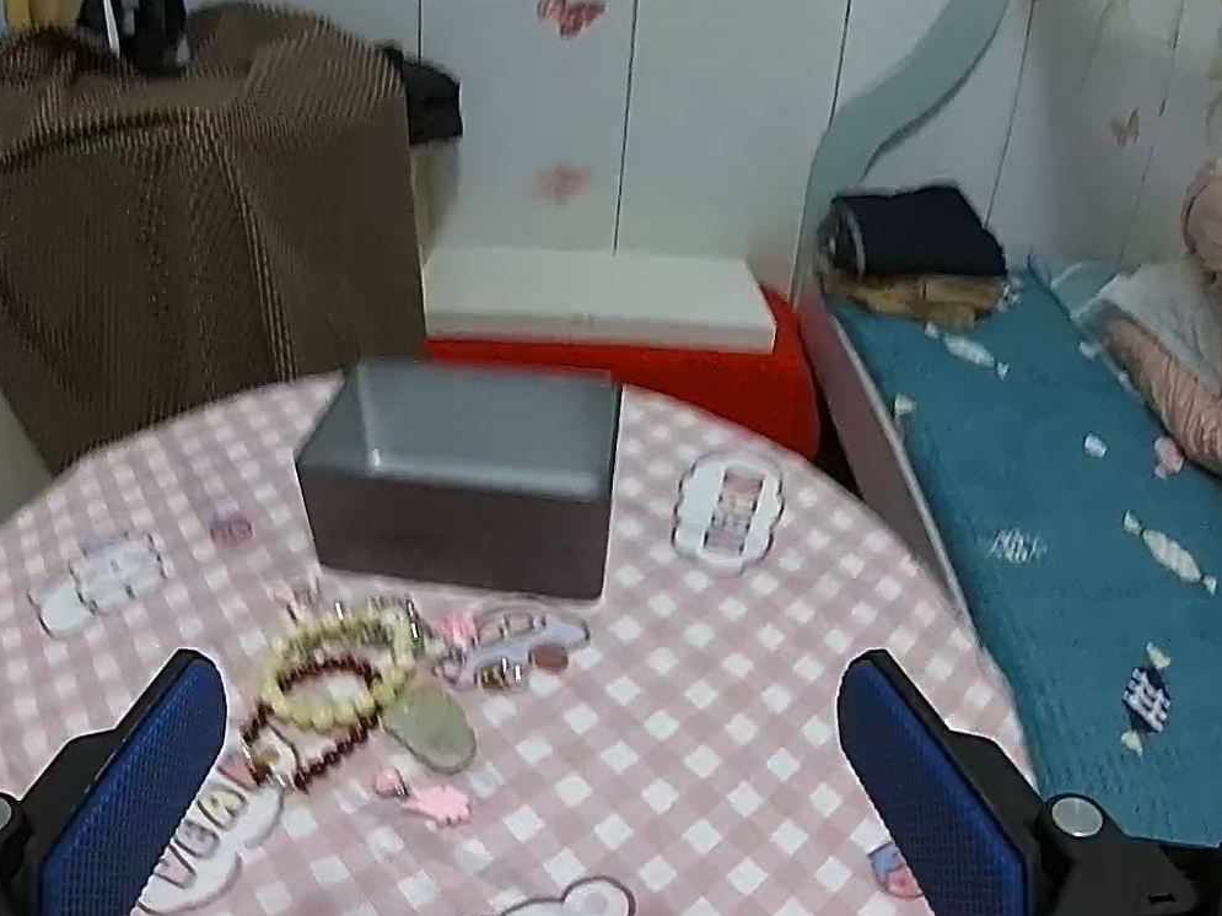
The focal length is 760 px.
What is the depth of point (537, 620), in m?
0.35
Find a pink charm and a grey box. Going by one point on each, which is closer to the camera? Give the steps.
Pink charm: at (440, 806), depth: about 26.8 cm
Grey box: at (432, 473), depth: about 33.8 cm
Compare the depths: 26.8 < 33.8
Answer: pink charm
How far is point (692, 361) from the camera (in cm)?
124.7
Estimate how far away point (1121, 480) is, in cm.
85.8
